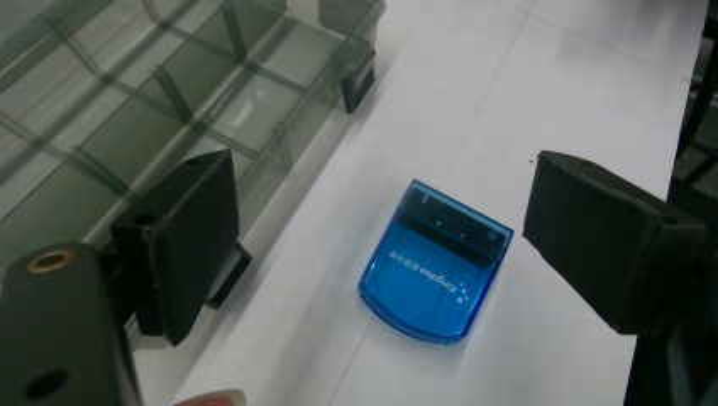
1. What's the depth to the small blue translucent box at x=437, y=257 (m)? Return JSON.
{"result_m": 0.154}
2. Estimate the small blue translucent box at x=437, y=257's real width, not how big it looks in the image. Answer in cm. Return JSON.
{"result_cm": 4.8}
